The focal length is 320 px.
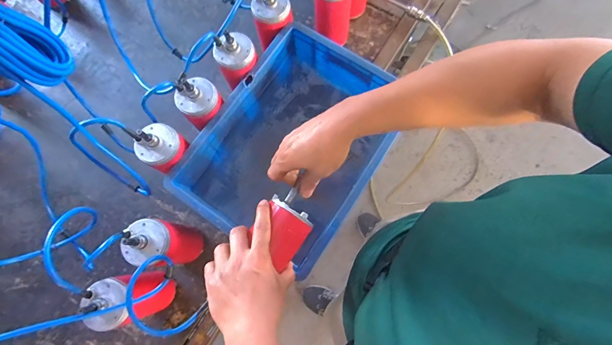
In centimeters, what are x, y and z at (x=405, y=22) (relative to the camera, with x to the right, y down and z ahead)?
(23.6, -35.7, 75.0)

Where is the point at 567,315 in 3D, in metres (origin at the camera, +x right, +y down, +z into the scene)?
(0.152, 0.083, 0.182)

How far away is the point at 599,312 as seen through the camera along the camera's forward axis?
0.567ft

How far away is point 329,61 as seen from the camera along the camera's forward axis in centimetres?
63.3

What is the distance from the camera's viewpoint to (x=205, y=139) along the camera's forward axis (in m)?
0.567

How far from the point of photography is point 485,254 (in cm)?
24.7

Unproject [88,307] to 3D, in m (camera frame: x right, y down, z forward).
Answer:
(-0.313, 0.195, 0.455)

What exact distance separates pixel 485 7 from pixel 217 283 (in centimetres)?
182.8

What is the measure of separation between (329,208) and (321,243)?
0.130 m

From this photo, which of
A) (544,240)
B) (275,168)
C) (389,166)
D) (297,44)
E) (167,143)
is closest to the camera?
(544,240)

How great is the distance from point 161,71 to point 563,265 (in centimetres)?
80.7

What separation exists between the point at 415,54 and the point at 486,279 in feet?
2.103

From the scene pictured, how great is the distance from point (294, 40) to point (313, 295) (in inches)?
40.33

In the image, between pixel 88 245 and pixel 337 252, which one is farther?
pixel 337 252

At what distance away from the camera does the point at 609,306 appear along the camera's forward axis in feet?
0.562

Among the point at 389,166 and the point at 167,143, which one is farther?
the point at 389,166

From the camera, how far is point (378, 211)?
4.581ft

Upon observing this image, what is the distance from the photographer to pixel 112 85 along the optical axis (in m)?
0.762

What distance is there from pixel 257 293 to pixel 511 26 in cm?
183.8

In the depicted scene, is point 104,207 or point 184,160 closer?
point 184,160

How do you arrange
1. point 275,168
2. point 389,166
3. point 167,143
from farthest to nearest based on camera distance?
point 389,166 → point 167,143 → point 275,168

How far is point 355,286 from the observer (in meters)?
0.489

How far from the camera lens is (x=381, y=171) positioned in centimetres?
141.2
